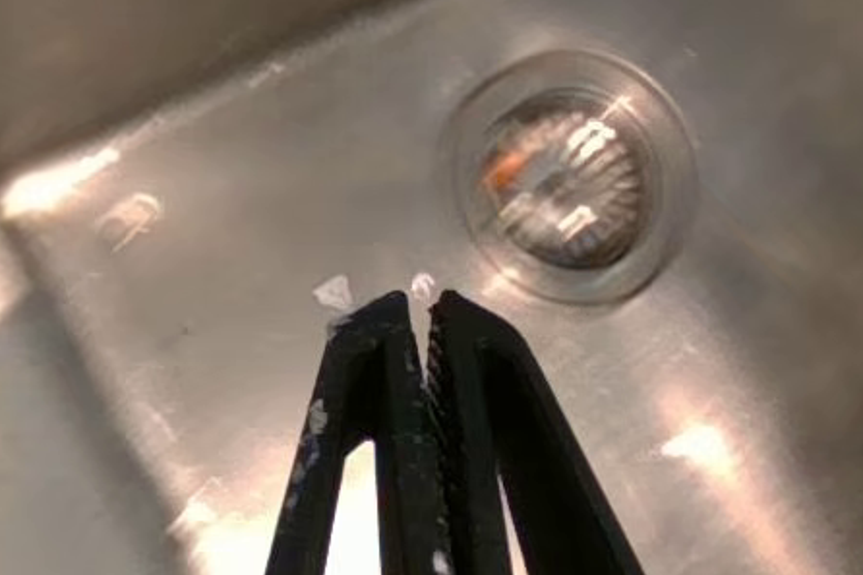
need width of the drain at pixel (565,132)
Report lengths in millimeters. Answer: Maybe 106 millimeters.
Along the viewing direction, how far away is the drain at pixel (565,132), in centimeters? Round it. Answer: 54 centimeters or so.
